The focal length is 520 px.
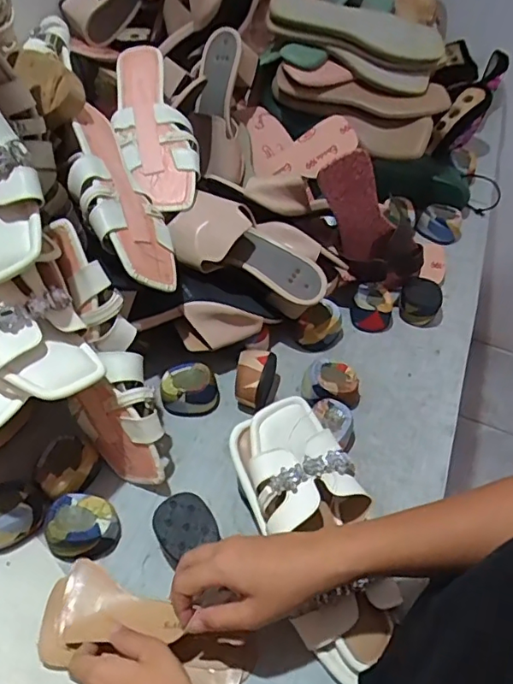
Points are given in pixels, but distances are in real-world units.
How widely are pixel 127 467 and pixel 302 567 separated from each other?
21.7 centimetres

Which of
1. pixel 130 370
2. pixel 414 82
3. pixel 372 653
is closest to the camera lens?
pixel 372 653

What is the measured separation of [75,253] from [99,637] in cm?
31.3

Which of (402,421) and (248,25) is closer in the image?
(402,421)

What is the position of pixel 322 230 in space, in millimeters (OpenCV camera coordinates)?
(92, -154, 723)

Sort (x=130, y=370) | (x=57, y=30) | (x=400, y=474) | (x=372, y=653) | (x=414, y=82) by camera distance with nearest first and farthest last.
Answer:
(x=372, y=653) → (x=130, y=370) → (x=400, y=474) → (x=57, y=30) → (x=414, y=82)

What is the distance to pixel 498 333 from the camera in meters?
1.635

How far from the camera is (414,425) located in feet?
1.906

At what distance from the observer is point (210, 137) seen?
0.668 metres

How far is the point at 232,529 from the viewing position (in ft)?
1.668

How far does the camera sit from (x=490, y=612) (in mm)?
230

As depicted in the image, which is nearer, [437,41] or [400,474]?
[400,474]

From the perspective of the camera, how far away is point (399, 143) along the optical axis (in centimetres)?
71.3

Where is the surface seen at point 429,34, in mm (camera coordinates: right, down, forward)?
(225, -399, 679)

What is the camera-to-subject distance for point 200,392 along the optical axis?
55.2 centimetres

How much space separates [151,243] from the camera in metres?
0.517

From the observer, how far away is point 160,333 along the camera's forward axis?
607 mm

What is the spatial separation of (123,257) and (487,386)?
1376 mm

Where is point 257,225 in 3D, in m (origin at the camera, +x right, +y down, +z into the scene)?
(0.002, -0.137, 0.614)

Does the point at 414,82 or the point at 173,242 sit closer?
the point at 173,242

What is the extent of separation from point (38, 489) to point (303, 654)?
0.902 feet

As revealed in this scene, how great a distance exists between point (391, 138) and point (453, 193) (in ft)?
0.502

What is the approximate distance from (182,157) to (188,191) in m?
0.040
